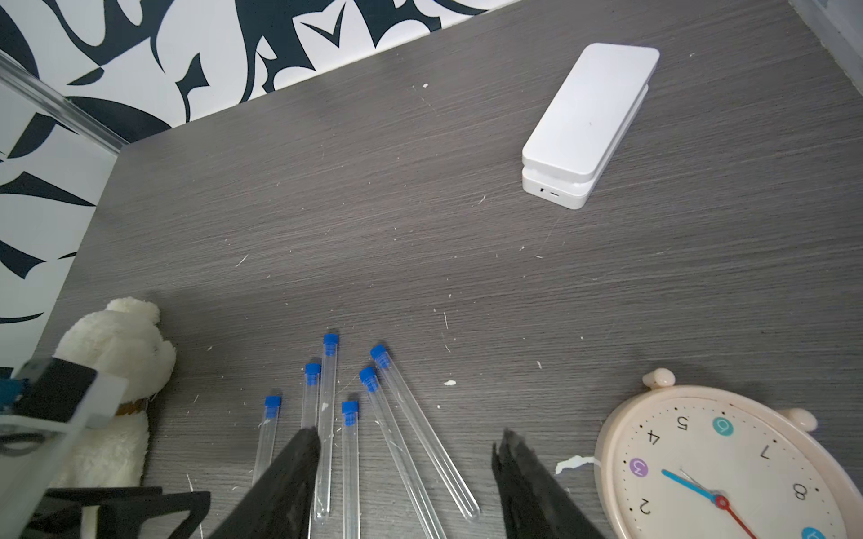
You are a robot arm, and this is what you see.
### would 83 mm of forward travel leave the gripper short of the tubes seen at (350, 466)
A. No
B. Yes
B

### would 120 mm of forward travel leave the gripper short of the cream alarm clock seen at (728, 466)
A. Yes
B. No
B

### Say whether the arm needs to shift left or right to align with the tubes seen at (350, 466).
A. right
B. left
B

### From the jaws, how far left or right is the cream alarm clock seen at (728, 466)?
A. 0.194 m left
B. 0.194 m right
B

